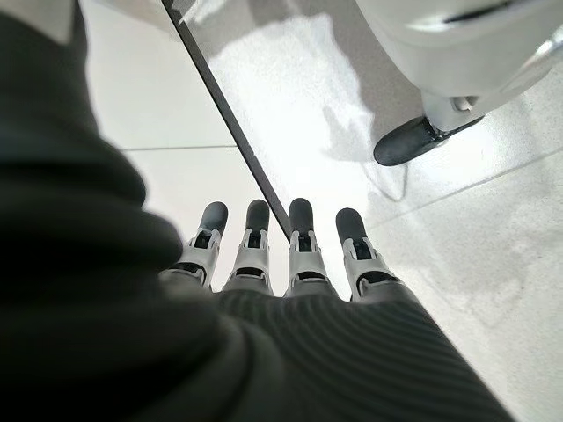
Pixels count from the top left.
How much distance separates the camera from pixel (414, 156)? 0.485 meters
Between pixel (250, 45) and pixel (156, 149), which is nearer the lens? pixel (156, 149)
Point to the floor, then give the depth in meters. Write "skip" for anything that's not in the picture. (291, 97), 0.574 meters
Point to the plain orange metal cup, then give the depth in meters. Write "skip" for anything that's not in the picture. skip
